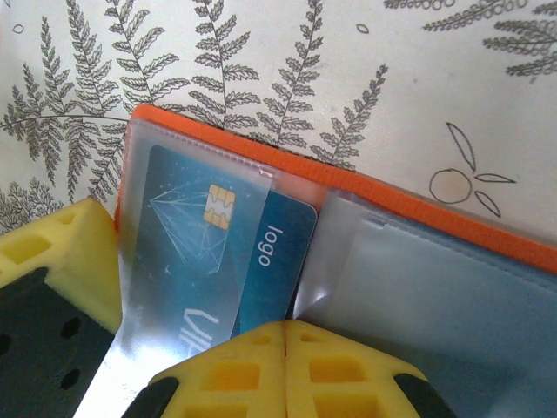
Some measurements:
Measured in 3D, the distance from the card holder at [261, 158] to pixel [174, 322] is 7 centimeters.
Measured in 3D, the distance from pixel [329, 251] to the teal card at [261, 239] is 2 centimeters.
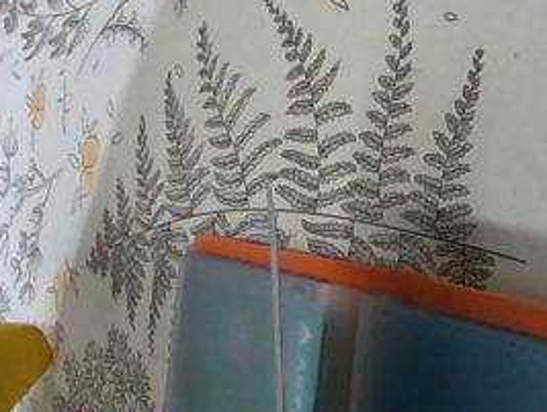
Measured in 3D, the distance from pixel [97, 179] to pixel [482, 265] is 16 centimeters.
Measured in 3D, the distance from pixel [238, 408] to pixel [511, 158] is 8 centimeters.
